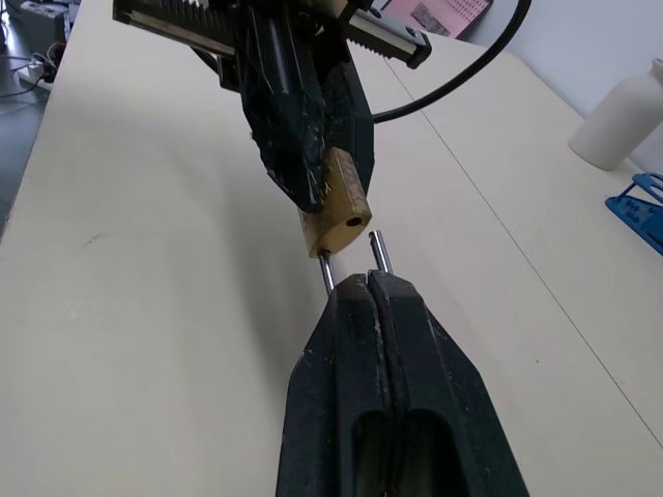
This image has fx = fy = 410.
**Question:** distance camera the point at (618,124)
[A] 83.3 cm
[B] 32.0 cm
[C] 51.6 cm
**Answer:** [C] 51.6 cm

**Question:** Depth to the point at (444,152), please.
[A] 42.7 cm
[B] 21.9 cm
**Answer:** [A] 42.7 cm

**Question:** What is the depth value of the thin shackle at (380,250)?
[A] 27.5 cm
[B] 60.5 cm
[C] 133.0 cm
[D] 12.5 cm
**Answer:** [D] 12.5 cm

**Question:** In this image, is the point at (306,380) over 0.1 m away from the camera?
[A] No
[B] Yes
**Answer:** [A] No

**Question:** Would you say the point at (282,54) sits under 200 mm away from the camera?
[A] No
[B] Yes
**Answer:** [B] Yes

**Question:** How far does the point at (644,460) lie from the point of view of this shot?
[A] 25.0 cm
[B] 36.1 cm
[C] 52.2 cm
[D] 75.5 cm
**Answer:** [A] 25.0 cm

